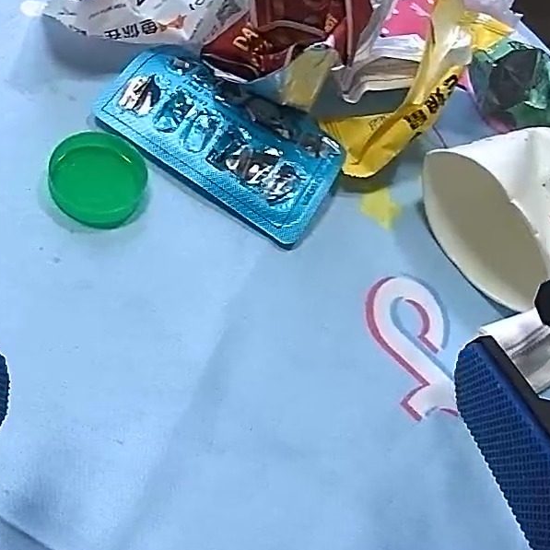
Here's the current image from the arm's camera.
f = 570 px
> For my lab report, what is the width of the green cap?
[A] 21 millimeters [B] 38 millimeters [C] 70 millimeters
[B]
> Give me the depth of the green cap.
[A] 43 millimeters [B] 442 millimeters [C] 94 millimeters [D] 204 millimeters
[D]
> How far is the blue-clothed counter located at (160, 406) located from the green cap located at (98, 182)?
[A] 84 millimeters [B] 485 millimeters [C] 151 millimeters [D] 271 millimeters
[A]
